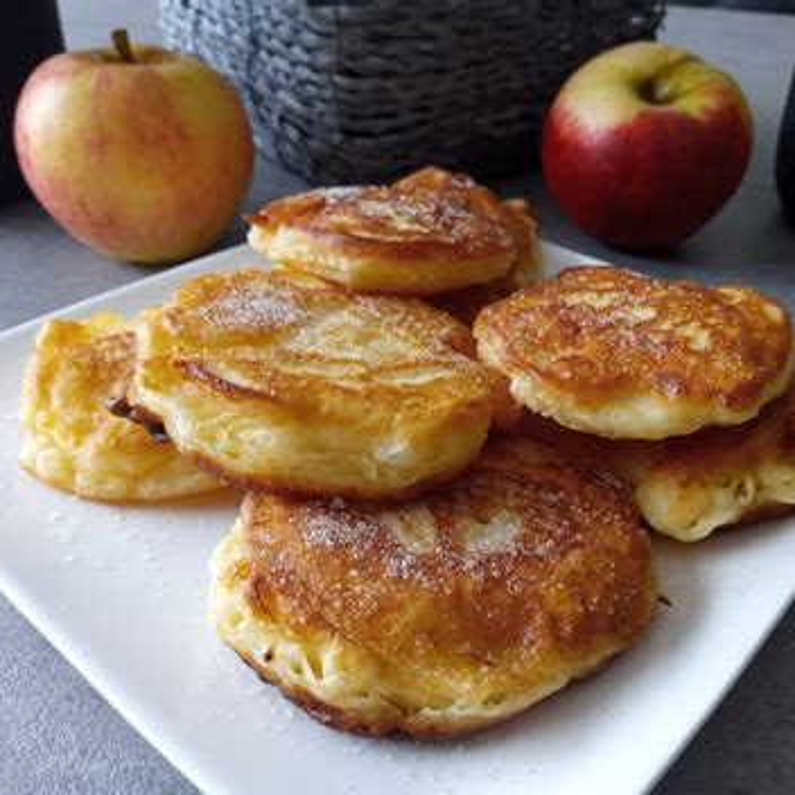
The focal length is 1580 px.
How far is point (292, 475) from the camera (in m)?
0.338
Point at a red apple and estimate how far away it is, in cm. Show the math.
Position in the image: (134, 150)
Endpoints: (21, 93), (240, 202)
Size in pixels = √((240 - 21)² + (202 - 93)²) = 245 px
Physical size ≈ 7.8 cm
Distance = focal length × physical size / size in pixels = 1580 × 7.8 / 245 = 50.3 cm
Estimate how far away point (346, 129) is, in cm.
54.1
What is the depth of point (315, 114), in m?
0.543
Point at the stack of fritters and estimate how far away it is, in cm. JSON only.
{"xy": [416, 459], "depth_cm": 33.9}
